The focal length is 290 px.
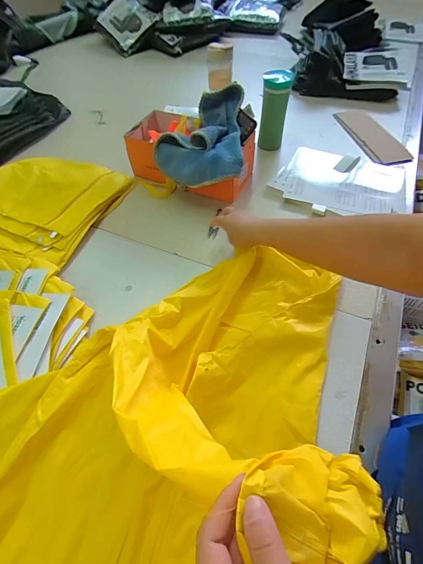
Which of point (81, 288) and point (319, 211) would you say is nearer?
point (81, 288)

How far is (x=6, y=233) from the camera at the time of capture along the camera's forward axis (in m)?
0.676

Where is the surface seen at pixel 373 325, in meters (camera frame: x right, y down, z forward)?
(0.301, 0.080, 0.543)

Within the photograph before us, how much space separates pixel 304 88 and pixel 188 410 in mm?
1234

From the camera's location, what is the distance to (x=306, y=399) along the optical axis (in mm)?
451

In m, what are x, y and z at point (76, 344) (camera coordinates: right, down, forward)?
(-0.240, 0.111, 0.520)

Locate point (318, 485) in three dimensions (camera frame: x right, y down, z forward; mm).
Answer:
(76, 144, 207)

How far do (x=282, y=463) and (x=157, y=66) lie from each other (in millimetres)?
1632

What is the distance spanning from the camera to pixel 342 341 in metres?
0.532

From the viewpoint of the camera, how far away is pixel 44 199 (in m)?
0.735

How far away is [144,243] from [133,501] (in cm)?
48.5

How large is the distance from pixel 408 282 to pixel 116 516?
18.57 inches

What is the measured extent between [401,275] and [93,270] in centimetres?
56.4

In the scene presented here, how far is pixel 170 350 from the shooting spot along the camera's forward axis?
0.489 meters

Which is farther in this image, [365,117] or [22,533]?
[365,117]

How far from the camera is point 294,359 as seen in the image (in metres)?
0.479

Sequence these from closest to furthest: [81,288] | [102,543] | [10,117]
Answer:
[102,543] → [81,288] → [10,117]

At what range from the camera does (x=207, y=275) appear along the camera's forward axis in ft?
1.884

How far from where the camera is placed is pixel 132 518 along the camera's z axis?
1.238ft

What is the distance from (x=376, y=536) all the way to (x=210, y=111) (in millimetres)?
780

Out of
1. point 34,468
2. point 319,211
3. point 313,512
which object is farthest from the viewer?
point 319,211

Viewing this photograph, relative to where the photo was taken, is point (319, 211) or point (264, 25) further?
point (264, 25)

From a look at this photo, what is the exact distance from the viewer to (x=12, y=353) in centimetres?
48.0
